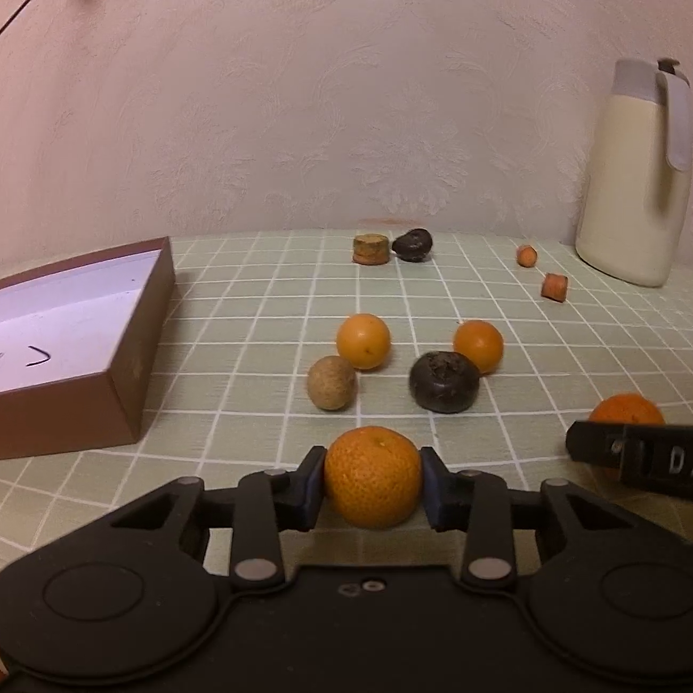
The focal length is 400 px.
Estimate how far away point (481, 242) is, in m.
0.447
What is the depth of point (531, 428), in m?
0.200
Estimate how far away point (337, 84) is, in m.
0.377
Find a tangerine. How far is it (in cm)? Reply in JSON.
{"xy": [372, 476], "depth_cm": 12.5}
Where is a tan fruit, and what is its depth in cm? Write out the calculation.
Location: (331, 382)
Endpoints: (331, 355), (331, 411)
Size in the image = 411 - 355 = 56 px
Physical size ≈ 2.8 cm
Distance from the camera = focal length · physical size / size in the image = 400 · 2.8 / 56 = 20.0 cm
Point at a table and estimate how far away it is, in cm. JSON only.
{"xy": [623, 352], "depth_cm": 26.7}
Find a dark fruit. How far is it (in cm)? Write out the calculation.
Location: (443, 380)
Endpoints: (408, 378), (479, 386)
Size in the image = √((479 - 408)² + (386 - 378)²) = 71 px
Physical size ≈ 3.8 cm
Distance from the camera = focal length · physical size / size in the image = 400 · 3.8 / 71 = 21.4 cm
